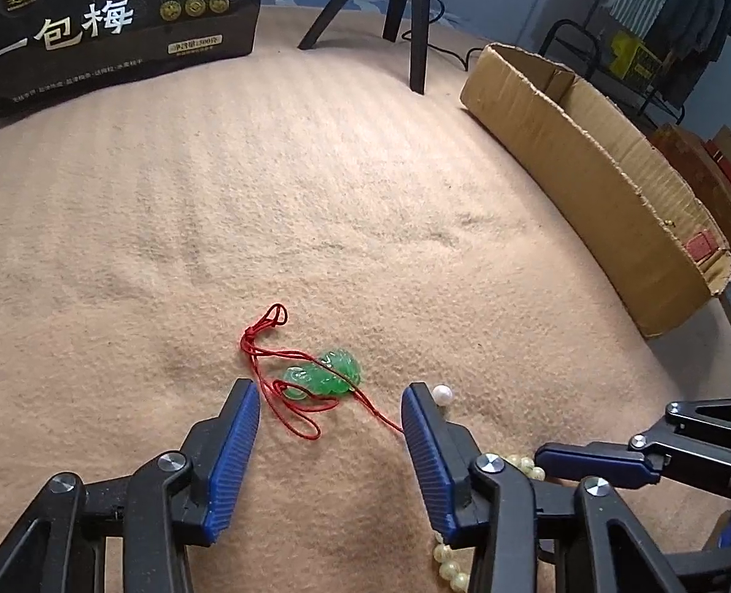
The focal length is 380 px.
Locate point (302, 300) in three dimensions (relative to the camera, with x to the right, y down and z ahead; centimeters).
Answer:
(-2.6, 0.1, 15.6)

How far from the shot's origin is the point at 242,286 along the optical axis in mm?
152

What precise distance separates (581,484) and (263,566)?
0.099 metres

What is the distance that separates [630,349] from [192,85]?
355mm

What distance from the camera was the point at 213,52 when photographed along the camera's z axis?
0.247 metres

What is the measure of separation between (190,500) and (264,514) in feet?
0.178

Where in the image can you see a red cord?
(249, 336)

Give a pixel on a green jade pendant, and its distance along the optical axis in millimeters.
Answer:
(324, 375), 138 millimeters

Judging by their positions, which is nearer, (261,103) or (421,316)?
(421,316)

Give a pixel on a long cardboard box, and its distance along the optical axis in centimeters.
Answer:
(590,153), 20.2 centimeters

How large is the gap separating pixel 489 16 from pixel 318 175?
203.5 centimetres

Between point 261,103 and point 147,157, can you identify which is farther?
point 261,103

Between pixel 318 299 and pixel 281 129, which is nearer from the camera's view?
pixel 318 299

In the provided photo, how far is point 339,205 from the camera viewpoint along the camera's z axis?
0.629ft

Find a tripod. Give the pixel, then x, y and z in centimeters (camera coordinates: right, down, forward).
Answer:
(419, 5), at (5.6, -25.8, 26.1)

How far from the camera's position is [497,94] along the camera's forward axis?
255 mm

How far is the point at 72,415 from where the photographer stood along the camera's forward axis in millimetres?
103

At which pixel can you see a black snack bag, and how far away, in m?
[115,12], 0.168 m

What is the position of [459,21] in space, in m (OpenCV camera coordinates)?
(0.203, -0.544, 0.592)

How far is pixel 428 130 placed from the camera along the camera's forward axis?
0.262 meters

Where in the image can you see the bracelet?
(452, 564)

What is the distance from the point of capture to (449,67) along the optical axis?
36.5 centimetres

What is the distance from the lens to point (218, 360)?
132 mm
